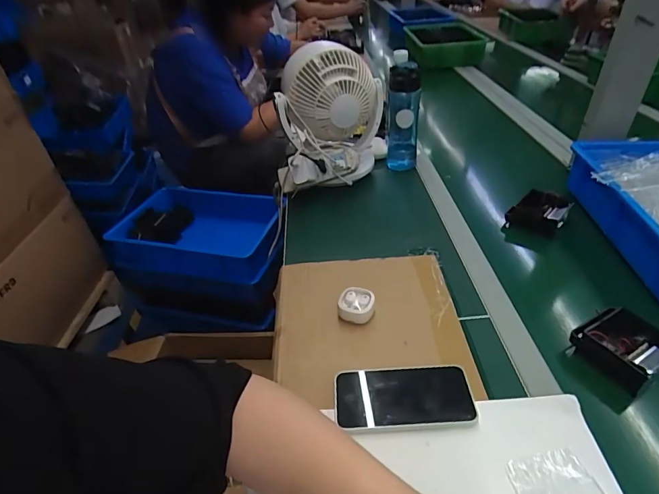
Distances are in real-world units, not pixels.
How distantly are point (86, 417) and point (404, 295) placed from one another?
0.415 m

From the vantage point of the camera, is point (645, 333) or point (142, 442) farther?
point (645, 333)

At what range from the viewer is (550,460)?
1.323ft

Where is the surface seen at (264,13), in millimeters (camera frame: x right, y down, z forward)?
(-273, -994, 1721)

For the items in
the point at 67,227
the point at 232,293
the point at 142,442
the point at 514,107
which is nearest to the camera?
the point at 142,442

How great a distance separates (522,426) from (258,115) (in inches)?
49.06

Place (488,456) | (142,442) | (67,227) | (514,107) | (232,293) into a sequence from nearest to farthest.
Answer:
(142,442)
(488,456)
(232,293)
(514,107)
(67,227)

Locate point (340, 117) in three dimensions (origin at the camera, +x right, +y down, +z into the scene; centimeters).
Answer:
(2.5, -26.8, 82.8)

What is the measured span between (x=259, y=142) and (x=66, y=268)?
1099 millimetres

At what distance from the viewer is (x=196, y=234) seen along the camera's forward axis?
54.22 inches

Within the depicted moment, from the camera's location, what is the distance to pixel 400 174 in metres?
0.959

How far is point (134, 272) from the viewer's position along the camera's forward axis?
1246 millimetres

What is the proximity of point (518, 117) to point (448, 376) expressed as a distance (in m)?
1.511

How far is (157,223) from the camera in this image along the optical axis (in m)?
1.260

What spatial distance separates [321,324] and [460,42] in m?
1.646

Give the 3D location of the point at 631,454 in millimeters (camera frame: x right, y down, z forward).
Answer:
(339, 232, 437)

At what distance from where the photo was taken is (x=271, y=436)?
0.323 m

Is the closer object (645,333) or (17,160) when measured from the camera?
(645,333)

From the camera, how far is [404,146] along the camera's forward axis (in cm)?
98.7

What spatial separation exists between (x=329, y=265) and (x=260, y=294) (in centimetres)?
48.9

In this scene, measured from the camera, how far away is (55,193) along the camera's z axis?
5.894ft

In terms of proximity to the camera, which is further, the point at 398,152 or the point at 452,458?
the point at 398,152

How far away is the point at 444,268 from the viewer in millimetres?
675
